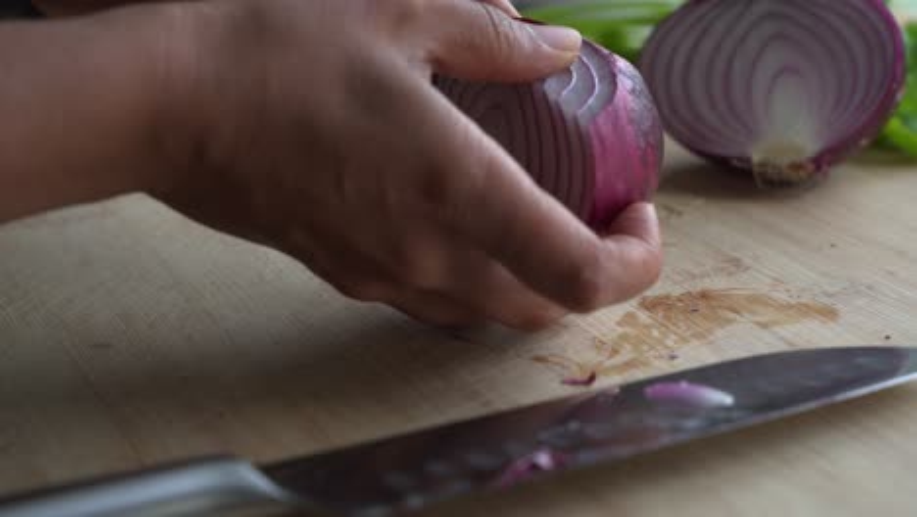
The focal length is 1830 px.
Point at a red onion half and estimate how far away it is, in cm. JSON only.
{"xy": [575, 132], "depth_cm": 47.6}
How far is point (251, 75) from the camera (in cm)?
42.2
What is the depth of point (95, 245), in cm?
55.1
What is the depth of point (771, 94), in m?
0.612
